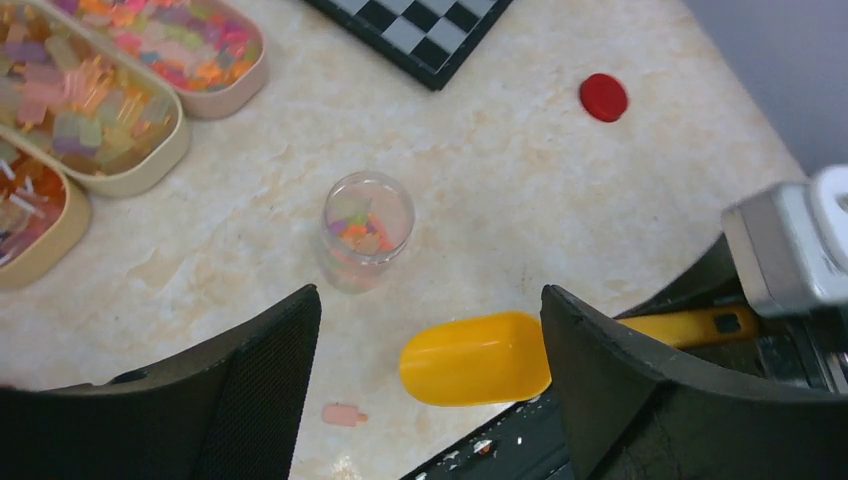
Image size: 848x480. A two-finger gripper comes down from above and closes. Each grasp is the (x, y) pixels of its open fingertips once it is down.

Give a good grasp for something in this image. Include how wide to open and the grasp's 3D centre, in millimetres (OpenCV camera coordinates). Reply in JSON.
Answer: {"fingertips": [[491, 305], [498, 414]], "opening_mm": 69, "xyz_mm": [42, 78, 284]}

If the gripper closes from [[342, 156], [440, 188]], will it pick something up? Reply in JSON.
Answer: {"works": false, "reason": "misses"}

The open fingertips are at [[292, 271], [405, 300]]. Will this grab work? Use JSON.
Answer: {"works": false, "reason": "misses"}

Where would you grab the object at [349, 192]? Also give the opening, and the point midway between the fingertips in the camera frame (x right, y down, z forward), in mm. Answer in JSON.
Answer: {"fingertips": [[312, 206], [419, 244]], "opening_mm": 85, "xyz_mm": [-48, -11, 328]}

